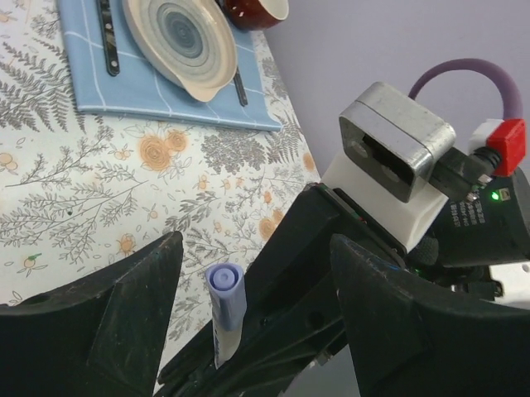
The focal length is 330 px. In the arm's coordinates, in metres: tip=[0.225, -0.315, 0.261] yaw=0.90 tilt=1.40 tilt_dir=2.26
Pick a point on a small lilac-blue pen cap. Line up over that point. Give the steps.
Small lilac-blue pen cap: at (225, 277)
Going straight down, the gripper lands at: (56, 290)
Offset right in the image ~ -0.036 m (measured parallel to the ground, though from here the point appears right of the landing spot)
Offset up in the image ~ -0.025 m (measured parallel to the ground, though from here the point appears above the landing spot)
Image right, in the arm's axes = (cos(yaw), sin(yaw)) = (cos(0.90), sin(0.90)) = (0.622, 0.783)
Image up, in the arm's axes = (-sin(yaw), cos(yaw)) = (-0.783, 0.622)
Move = offset right * image right + offset up * image up = -0.036 * (0.622, 0.783) + (-0.025) * (-0.783, 0.622) = (-0.003, -0.044) m
New position = tip + move = (0.225, -0.315) + (-0.003, -0.044) = (0.222, -0.359) m
Distance to move = sqrt((-0.003)**2 + (-0.044)**2) = 0.044 m
Lined up already (within 0.02 m)? 0.044 >= 0.02, so no
